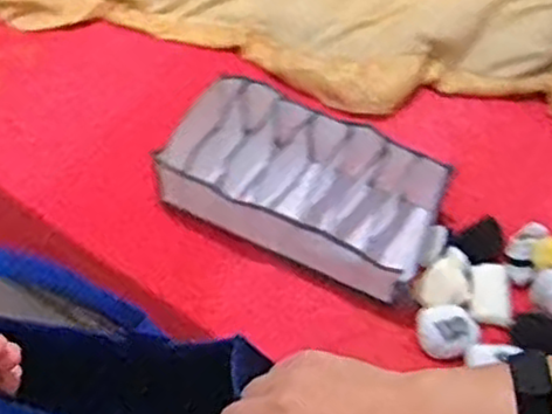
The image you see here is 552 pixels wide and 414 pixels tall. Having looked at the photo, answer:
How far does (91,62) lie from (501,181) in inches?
25.78

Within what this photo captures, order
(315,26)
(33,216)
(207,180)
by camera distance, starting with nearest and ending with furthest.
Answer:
(207,180) < (33,216) < (315,26)

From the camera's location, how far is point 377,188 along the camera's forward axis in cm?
113.1

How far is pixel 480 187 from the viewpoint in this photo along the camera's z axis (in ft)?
3.896

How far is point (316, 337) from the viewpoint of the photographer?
1.062 metres

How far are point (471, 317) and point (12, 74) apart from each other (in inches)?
30.31

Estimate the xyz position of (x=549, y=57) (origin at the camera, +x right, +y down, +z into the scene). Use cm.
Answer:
(42.4, -23.2, 123.6)

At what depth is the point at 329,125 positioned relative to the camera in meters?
1.085

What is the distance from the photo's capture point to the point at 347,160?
1115mm

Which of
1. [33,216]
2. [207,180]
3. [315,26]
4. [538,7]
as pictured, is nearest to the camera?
[207,180]

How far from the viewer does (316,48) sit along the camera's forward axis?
1.261 m

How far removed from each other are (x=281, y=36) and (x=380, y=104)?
0.626ft

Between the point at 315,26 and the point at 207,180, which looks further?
the point at 315,26

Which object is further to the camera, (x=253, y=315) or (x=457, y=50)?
(x=457, y=50)

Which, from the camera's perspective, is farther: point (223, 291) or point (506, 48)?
point (506, 48)

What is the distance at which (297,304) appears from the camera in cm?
108.5

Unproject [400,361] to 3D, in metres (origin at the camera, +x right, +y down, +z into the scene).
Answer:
(0.163, 0.202, 1.053)

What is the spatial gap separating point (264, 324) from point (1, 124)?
48.4 cm

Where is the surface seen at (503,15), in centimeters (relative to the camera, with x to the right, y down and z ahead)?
(34.9, -29.4, 122.5)

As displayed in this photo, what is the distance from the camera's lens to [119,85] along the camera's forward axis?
126.5 cm

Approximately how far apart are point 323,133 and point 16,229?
1.517 feet

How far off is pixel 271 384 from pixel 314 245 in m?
0.514

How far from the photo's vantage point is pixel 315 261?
3.417ft
